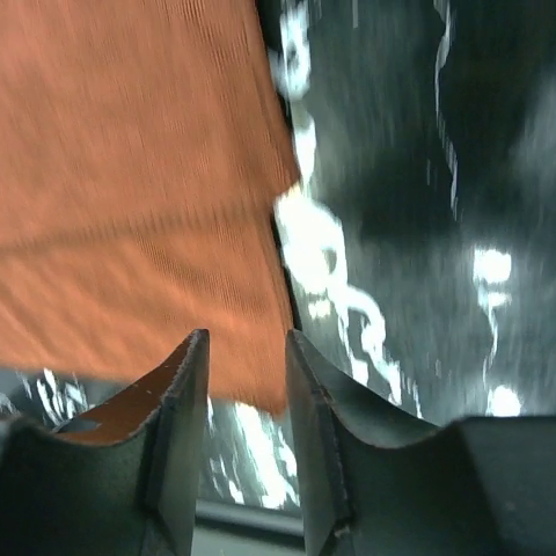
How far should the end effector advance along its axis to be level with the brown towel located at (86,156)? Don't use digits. three inches
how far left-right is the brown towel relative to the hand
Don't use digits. three inches left
